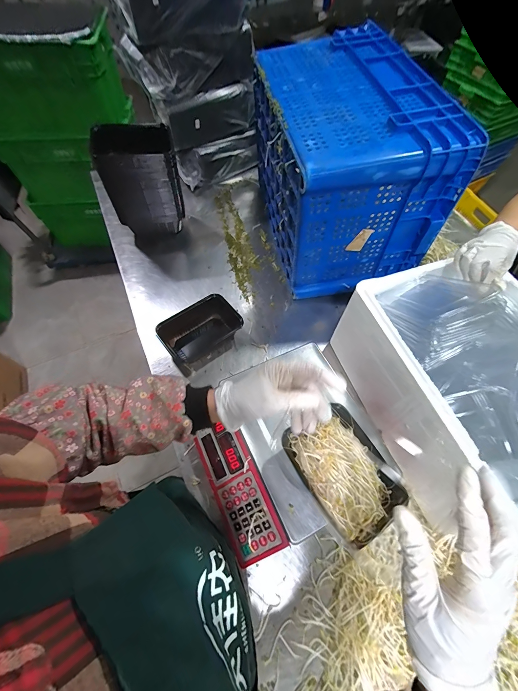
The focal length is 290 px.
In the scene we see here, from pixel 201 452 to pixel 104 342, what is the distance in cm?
137.3

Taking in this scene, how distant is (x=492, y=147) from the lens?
72.77 inches

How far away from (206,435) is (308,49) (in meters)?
0.955

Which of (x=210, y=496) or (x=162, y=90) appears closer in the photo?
(x=210, y=496)

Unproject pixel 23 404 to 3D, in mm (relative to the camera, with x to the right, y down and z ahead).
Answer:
(-252, 63, 313)

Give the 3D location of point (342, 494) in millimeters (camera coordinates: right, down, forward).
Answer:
(121, 215, 421)

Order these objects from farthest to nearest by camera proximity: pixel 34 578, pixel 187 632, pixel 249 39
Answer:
pixel 249 39
pixel 187 632
pixel 34 578

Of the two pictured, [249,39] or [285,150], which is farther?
[249,39]

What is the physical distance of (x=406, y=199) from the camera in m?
0.579

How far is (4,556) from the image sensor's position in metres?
0.192

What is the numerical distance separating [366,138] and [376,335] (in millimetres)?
357

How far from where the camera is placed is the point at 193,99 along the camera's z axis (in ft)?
2.800

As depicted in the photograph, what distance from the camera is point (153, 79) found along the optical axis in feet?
2.450

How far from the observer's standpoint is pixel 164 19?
68.6 centimetres

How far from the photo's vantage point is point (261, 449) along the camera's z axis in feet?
1.671

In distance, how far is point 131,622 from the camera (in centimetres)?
21.6

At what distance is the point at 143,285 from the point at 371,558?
31.51 inches

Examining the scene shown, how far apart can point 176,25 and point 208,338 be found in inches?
29.82

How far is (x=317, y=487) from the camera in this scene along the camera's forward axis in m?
0.429

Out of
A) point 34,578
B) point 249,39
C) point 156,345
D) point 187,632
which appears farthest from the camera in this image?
point 249,39

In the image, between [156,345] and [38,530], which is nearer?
[38,530]

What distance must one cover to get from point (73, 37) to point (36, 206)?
0.771 metres

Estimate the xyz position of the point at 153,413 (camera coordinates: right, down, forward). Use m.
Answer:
(-0.124, 0.081, 0.345)
